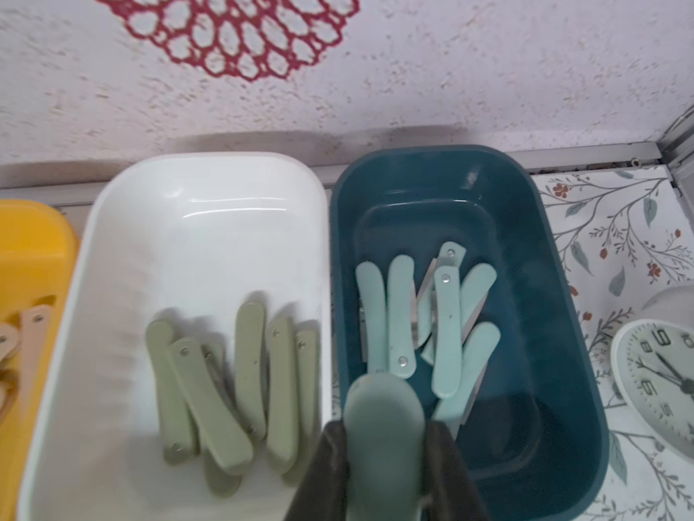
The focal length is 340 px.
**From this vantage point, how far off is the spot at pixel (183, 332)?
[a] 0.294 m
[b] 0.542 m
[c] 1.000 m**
a

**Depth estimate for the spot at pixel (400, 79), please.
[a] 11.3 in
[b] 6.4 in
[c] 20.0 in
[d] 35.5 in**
a

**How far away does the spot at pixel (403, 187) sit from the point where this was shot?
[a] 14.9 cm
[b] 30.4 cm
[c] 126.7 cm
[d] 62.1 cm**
b

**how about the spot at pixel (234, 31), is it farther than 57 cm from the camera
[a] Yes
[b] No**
b

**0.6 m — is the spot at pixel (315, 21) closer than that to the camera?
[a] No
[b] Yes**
b

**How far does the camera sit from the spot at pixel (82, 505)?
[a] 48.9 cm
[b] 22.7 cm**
b

